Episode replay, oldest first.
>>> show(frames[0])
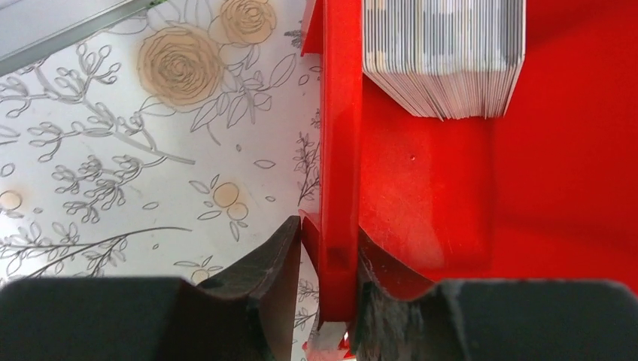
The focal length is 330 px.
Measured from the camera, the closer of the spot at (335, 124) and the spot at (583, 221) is the spot at (335, 124).
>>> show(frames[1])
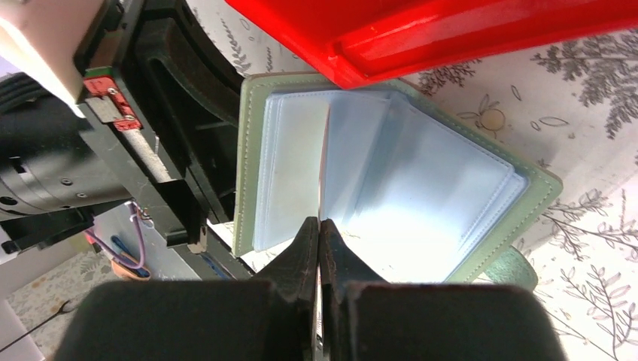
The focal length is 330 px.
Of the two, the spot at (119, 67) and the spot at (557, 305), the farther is the spot at (557, 305).
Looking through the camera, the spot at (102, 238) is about 29.7 inches away.
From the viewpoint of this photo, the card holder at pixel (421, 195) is 7.1 inches away.
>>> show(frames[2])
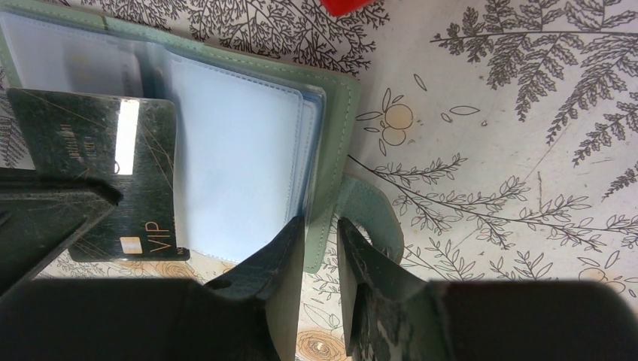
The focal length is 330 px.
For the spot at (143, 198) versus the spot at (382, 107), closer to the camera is the spot at (382, 107).
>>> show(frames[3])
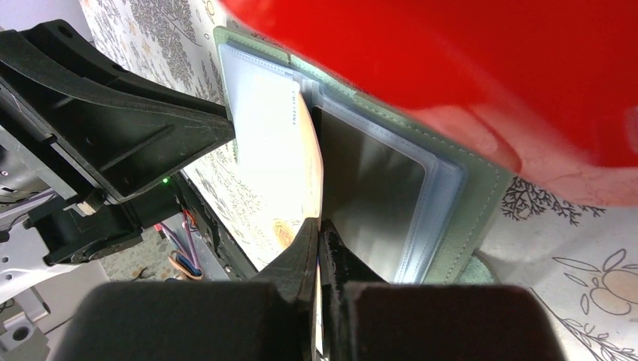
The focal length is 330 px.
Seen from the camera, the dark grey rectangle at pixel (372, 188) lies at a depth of 5.6 inches.
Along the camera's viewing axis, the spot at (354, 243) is 6.8 inches out.
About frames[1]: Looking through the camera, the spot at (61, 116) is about 4.7 inches away.
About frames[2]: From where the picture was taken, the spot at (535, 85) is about 4.0 inches away.
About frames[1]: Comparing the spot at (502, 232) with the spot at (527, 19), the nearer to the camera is the spot at (527, 19).
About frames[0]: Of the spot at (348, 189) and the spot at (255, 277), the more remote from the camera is the spot at (348, 189).
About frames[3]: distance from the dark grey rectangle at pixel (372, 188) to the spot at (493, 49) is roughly 3.0 inches
